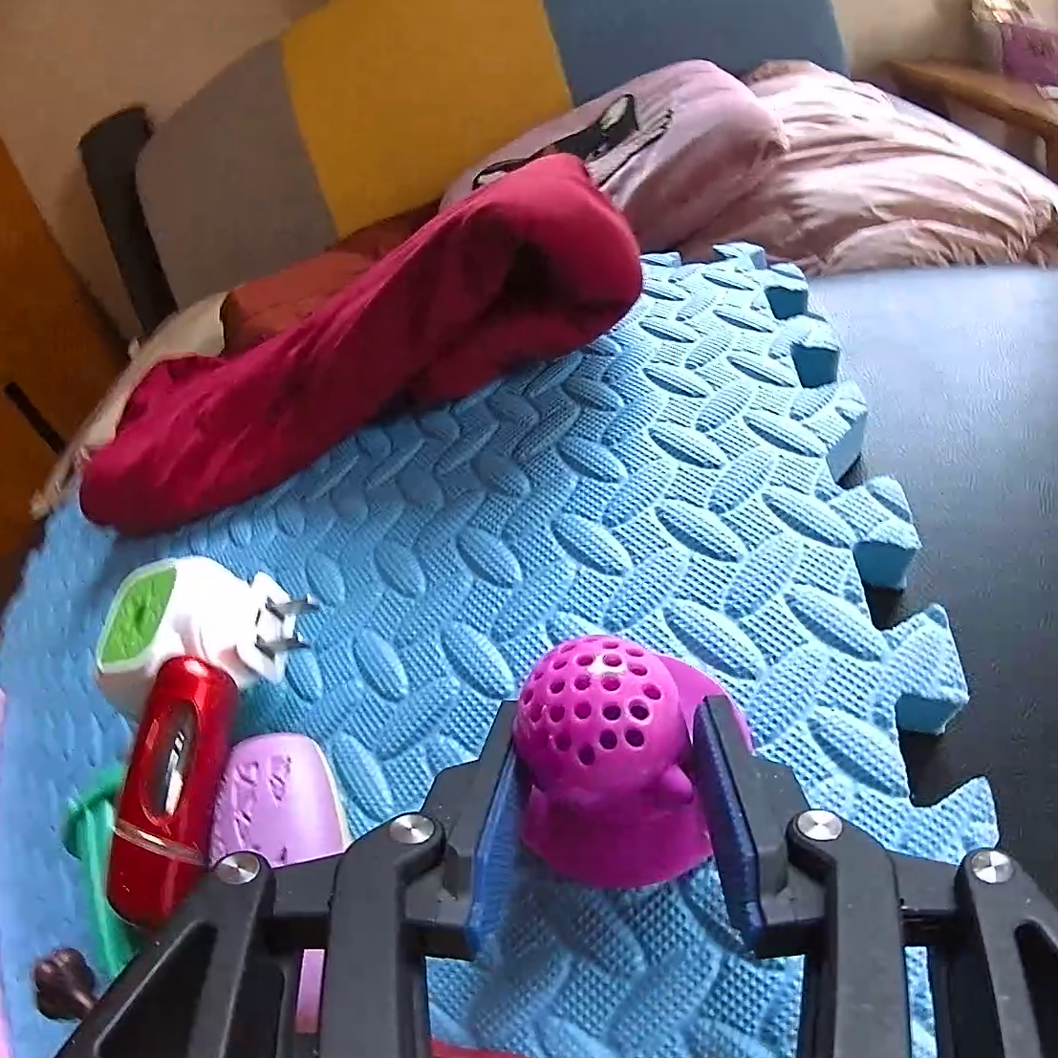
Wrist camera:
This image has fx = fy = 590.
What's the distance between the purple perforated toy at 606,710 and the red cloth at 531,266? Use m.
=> about 0.148 meters
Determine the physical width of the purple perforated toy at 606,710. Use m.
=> about 0.031 meters
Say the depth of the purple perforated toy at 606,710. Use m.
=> about 0.100 meters
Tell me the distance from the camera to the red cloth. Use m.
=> about 0.177 meters
